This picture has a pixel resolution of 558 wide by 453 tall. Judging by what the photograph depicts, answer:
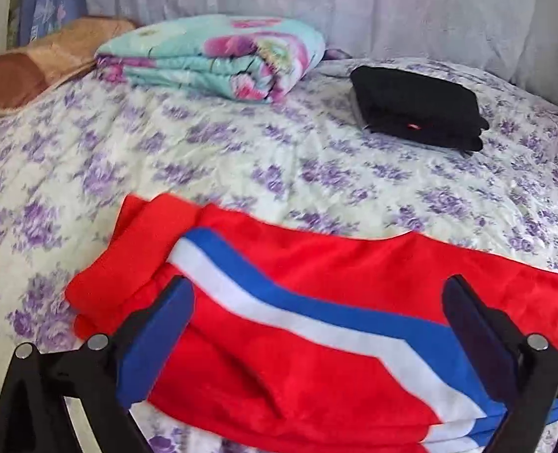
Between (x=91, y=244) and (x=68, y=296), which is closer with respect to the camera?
(x=68, y=296)

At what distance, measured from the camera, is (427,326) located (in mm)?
196

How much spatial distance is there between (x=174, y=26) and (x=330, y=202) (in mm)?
581

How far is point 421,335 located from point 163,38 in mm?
649

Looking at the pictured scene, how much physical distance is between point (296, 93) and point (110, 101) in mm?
363

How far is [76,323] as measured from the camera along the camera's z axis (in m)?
0.142

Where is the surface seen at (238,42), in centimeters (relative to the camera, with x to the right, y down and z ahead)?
(-7.8, -31.1, 45.1)

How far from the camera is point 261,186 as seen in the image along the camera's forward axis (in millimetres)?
307

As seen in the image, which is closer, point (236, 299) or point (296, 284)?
point (236, 299)

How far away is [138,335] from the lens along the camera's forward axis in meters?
0.077

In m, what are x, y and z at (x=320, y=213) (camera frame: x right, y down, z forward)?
(0.041, -0.013, 0.301)

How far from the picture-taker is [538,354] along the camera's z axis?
0.051m

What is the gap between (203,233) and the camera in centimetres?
18.3

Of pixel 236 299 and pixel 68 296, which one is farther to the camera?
pixel 236 299

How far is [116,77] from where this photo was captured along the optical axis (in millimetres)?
511

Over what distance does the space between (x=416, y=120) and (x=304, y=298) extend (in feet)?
1.302

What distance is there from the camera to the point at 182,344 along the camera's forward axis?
150mm

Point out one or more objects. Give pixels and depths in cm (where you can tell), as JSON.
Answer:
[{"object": "folded black garment", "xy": [420, 106], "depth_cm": 46.0}, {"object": "folded floral blanket", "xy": [217, 61], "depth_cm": 47.4}, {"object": "brown pillow", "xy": [24, 71]}, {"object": "bed", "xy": [74, 145], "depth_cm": 30.7}]
